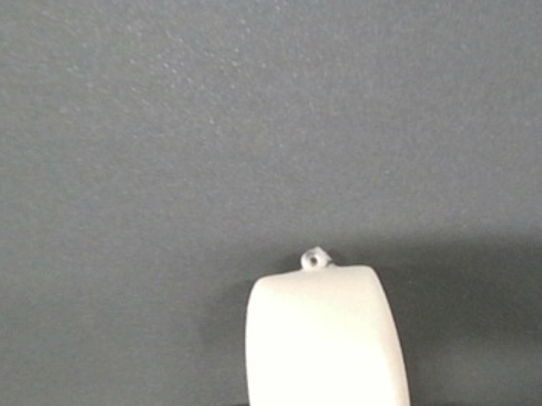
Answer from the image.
Estimate the camera's range to the surface at [219, 275].
Options: 8.2 centimetres | 16.6 centimetres | 68.2 centimetres | 33.7 centimetres
=> 16.6 centimetres
distance camera the bun at [329, 390]
Options: 7.4 centimetres | 12.3 centimetres
=> 12.3 centimetres
i need the depth for the surface at [163, 294]
Options: 16.9 centimetres | 9.9 centimetres | 5.7 centimetres
=> 16.9 centimetres
Does the surface at [404, 400] lie farther from the camera than the surface at [431, 396]?
Options: No | Yes
=> No
Depth of the surface at [186, 279] from the viewer?
Options: 16.8 centimetres | 7.3 centimetres | 11.1 centimetres | 25.5 centimetres
=> 16.8 centimetres
Please tell me the depth of the surface at [474, 119] as seen from the camera.
Options: 32.8 centimetres | 15.3 centimetres
=> 15.3 centimetres
Given 30 centimetres, is the surface at [299, 9] nearer the camera than that?
Options: Yes | No
=> Yes
